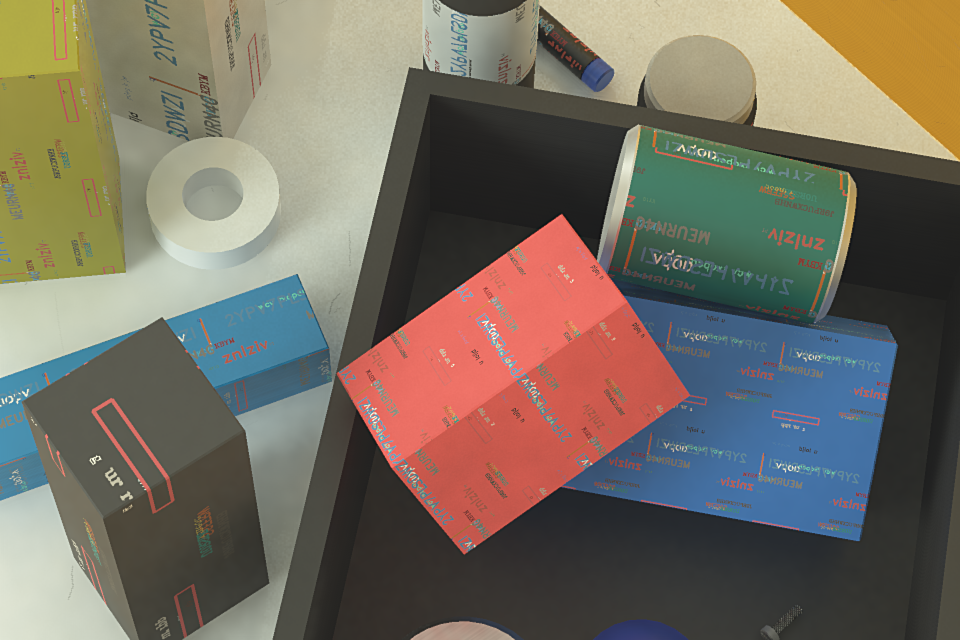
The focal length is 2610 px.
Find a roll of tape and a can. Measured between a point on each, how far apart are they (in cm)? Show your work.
Roll of tape: pixel (203, 172), depth ~ 137.0 cm
Can: pixel (727, 224), depth ~ 120.3 cm
Offset across the image ~ 26.1 cm
Depth offset = 137.0 - 120.3 = 16.7 cm
Total distance = sqrt(offset across the image**2 + depth offset**2) = sqrt(26.1**2 + 16.7**2) = 31.0 cm
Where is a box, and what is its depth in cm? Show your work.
Position in the image: (511, 385)
Opposite edges: (393, 468), (628, 303)
Size in the image = sqrt((628 - 393)**2 + (468 - 303)**2) = 287 px
Real size ~ 12.5 cm
Distance = focal length * real size / size in the image = 2610 * 12.5 / 287 = 113.7 cm
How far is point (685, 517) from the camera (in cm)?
130.0
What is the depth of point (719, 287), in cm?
121.9
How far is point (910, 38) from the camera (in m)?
1.74
